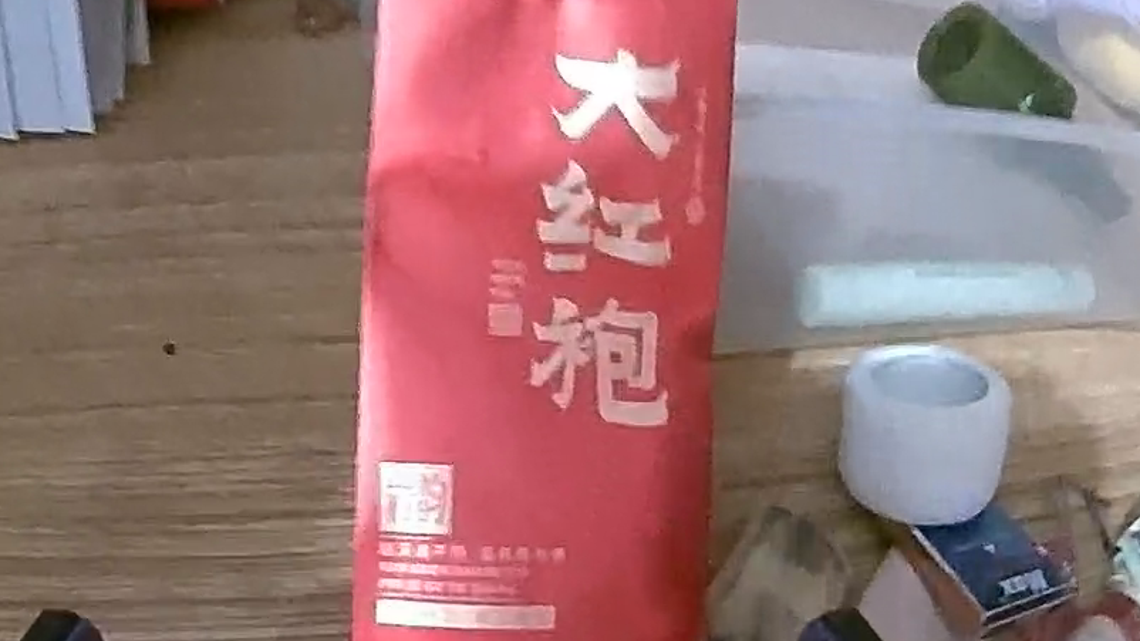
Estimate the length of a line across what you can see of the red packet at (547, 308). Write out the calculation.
Actual span ≈ 5.4 cm
Opposite edges: (363, 299), (713, 317)
Apparent span = √((713 - 363)² + (317 - 299)²) = 350 px
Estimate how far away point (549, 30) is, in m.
0.118
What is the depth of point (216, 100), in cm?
25.7
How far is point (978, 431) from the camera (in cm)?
15.1
